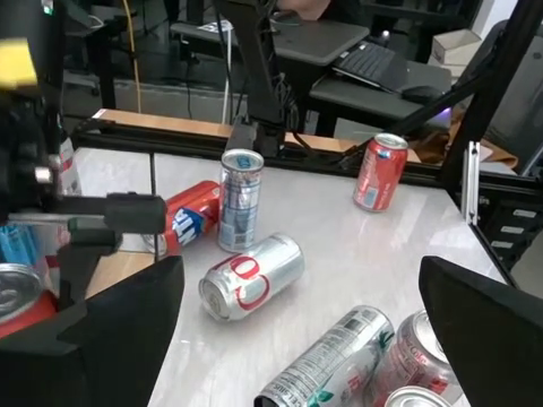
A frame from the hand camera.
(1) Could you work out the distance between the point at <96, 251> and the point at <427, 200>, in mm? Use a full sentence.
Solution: The point at <427, 200> lies at a distance from the point at <96, 251> of about 632 mm.
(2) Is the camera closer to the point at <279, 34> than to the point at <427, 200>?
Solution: no
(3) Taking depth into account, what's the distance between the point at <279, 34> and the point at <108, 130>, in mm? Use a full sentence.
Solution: The Euclidean distance from the point at <279, 34> to the point at <108, 130> measures 610 mm.
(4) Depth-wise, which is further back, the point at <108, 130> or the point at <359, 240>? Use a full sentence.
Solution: Between the point at <108, 130> and the point at <359, 240>, the object deeper in the scene is the point at <108, 130>.
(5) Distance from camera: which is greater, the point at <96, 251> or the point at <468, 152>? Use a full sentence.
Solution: Of the pair the point at <96, 251> and the point at <468, 152>, the one farther out is the point at <468, 152>.
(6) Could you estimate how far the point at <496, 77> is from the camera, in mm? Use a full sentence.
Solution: Relative to the camera, the point at <496, 77> sits at a depth of 602 mm.
